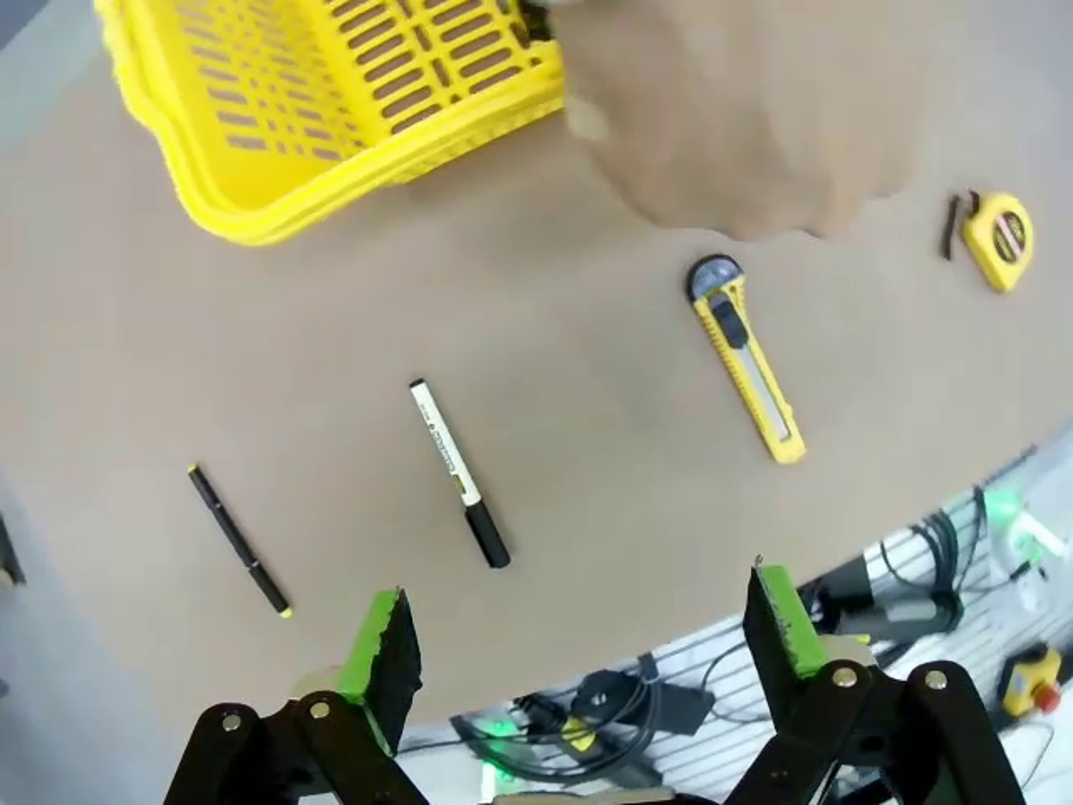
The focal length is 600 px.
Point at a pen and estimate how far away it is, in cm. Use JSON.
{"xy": [482, 527], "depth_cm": 39.7}
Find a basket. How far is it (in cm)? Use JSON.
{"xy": [285, 108], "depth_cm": 23.8}
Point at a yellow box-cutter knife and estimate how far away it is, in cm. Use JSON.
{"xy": [716, 277], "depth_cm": 35.4}
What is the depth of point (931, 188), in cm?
34.5
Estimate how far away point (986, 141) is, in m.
0.332
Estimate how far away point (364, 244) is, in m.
0.356
